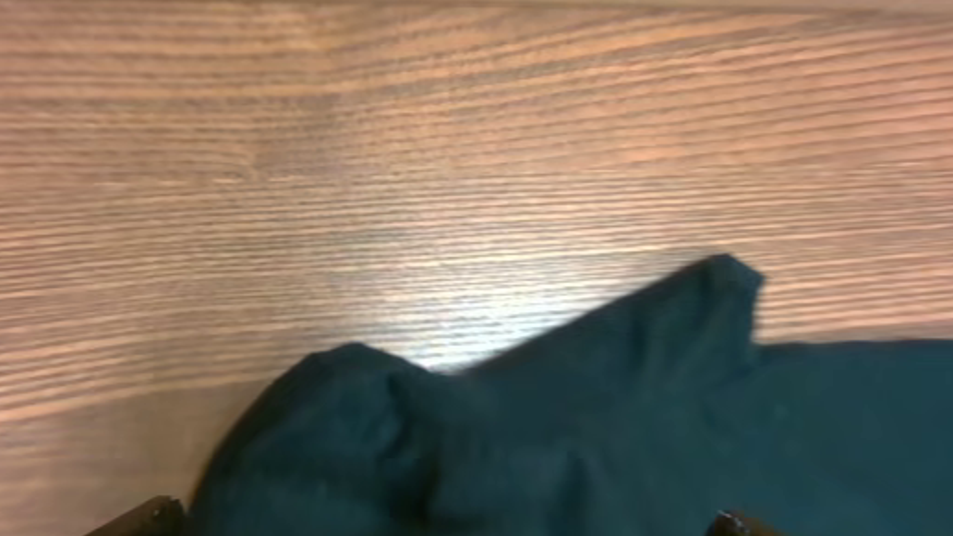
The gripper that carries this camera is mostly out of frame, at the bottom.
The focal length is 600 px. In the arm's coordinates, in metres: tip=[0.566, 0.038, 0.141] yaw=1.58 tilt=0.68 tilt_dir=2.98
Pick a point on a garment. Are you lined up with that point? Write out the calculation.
Garment: at (468, 511)
Going straight down, the gripper lands at: (397, 482)
Gap right in the image ≈ 0.027 m
Gap up in the image ≈ -0.010 m
Image right, in the arm's axes = (cos(yaw), sin(yaw)) = (cos(1.58), sin(1.58)) = (-0.009, 1.000)
Image up, in the arm's axes = (-sin(yaw), cos(yaw)) = (-1.000, -0.009)
Move = gap right × image right + gap up × image up = 0.027 × (-0.009, 1.000) + (-0.010) × (-1.000, -0.009) = (0.010, 0.027) m
Goal = tip + move = (0.566, 0.038) + (0.010, 0.027) = (0.576, 0.065) m
Length of the move = √(0.010² + 0.027²) = 0.029 m
Lined up (within 0.02 m)? 0.029 ≥ 0.02, so no
